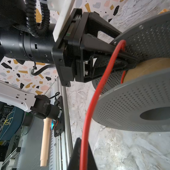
Query: For this image, determine the depth of the marbled desk at (127, 151). [centimetres]
Result: 24.5 centimeters from the camera.
Query: For this image, determine the depth of pixel (63, 53). [centimetres]
Result: 11.0 centimeters from the camera.
Query: For this image, determine the depth of the flanges at (143, 97). [centimetres]
Result: 10.4 centimeters from the camera.
Query: For this image, determine the depth of pixel (158, 122). [centimetres]
Result: 16.5 centimeters from the camera.
Query: For this image, determine the depth of pixel (11, 62). [centimetres]
Result: 63.6 centimeters from the camera.
Query: For this image, determine the depth of pixel (143, 131). [centimetres]
Result: 21.0 centimeters from the camera.
Query: Is pixel (159, 146) at less than 10 centimeters from the camera? (yes/no)
Result: No
Query: what is distance of pixel (143, 36) to the camera
[centimetres]
Result: Pixel (143, 36) sits about 11.9 centimeters away.
